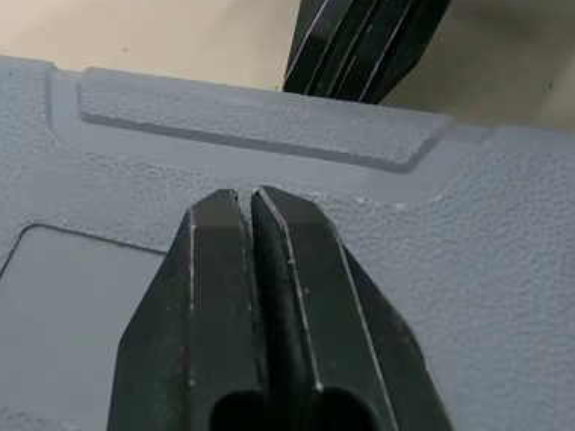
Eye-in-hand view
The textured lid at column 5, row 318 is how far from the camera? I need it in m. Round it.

0.09 metres

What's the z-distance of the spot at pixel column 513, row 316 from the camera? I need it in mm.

95 millimetres

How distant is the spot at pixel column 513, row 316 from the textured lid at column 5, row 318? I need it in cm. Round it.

8 centimetres

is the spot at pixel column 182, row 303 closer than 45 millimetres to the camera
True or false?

false

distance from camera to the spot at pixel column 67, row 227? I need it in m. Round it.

0.10 metres

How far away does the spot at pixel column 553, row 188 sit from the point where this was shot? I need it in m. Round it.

0.11 metres

